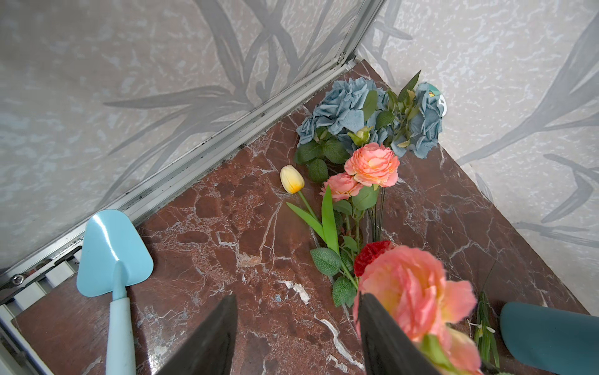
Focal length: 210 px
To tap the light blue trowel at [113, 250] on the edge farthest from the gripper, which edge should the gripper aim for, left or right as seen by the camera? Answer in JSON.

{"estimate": "left"}

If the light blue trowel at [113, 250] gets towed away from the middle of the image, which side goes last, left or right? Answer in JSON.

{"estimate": "right"}

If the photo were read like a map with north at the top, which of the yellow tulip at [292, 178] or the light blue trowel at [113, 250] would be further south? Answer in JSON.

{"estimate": "the light blue trowel"}

